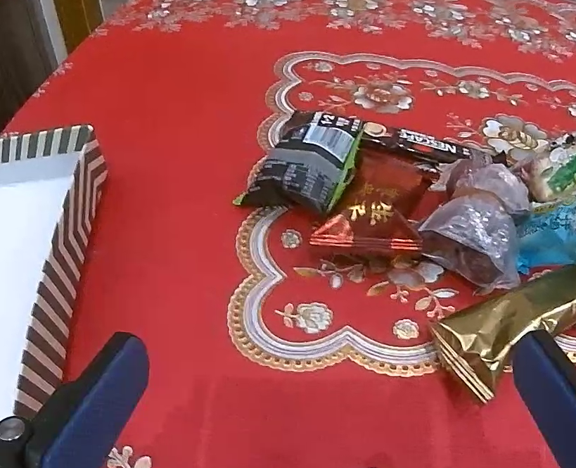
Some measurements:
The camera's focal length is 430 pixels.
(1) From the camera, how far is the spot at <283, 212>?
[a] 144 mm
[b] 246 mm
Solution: b
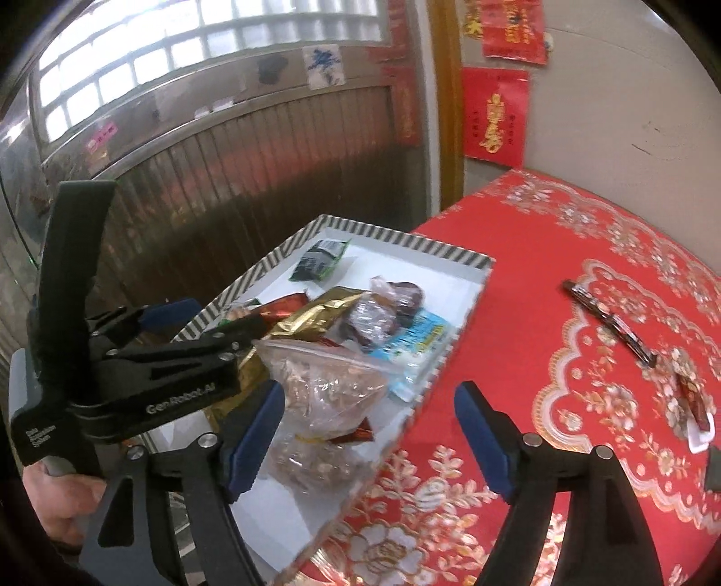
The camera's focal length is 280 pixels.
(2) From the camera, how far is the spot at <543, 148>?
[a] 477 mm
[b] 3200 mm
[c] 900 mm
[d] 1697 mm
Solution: a
